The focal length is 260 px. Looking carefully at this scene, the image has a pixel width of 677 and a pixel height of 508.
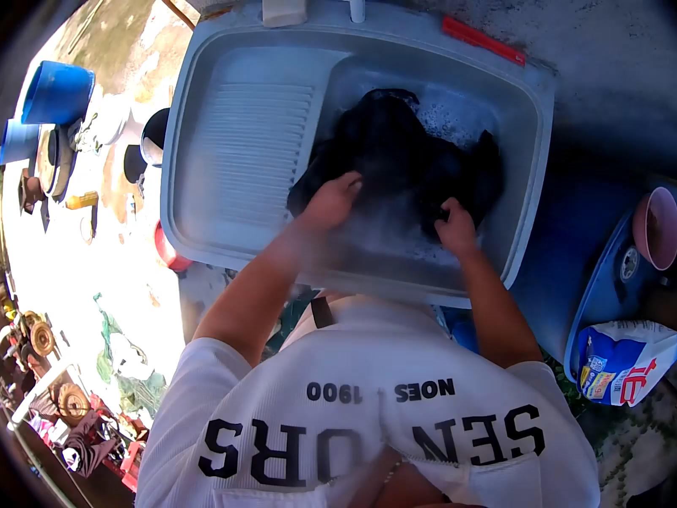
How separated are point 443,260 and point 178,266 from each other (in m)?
1.55

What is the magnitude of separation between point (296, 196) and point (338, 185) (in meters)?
0.08

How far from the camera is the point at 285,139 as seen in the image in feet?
1.57

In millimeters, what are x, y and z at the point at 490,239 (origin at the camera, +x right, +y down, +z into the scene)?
(362, -35, 546)

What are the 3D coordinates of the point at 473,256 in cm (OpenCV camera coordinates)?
(24.5, 0.4, 43.0)

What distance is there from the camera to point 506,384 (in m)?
0.18

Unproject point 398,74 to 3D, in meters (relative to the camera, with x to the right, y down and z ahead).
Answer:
(0.132, -0.423, 0.495)

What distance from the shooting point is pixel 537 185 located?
1.345 feet

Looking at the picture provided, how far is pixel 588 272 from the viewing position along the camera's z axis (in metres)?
0.38

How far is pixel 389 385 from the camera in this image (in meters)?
0.22

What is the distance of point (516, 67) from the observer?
328mm

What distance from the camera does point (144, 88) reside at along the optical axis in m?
1.30

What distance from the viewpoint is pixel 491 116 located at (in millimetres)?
507

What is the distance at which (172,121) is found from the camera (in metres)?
0.42

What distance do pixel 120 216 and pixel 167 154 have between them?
186.9 cm

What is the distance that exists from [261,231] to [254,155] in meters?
0.16
